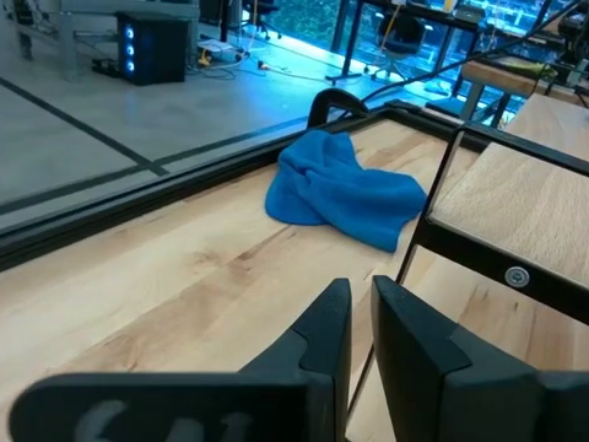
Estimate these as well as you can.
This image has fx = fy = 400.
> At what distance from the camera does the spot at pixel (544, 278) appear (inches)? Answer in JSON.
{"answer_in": 4.7}
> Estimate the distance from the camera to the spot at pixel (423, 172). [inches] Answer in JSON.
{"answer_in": 22.1}
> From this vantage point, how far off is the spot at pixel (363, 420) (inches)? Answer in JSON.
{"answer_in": 8.9}
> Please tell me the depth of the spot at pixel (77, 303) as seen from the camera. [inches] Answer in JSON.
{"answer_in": 10.5}
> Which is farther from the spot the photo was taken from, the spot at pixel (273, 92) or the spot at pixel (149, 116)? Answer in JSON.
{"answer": "spot at pixel (273, 92)"}
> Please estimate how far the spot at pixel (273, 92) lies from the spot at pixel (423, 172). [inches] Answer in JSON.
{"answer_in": 132.1}
